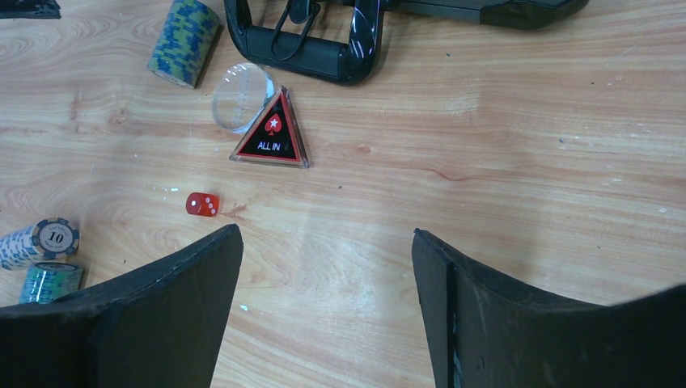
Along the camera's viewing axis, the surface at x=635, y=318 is 4.0 centimeters out.
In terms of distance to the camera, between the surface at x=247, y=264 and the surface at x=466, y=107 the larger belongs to the surface at x=247, y=264.
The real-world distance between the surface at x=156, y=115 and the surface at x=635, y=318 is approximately 36.8 centimeters.
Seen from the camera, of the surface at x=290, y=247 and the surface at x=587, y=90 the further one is the surface at x=290, y=247.
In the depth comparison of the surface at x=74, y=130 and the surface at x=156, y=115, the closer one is the surface at x=156, y=115.
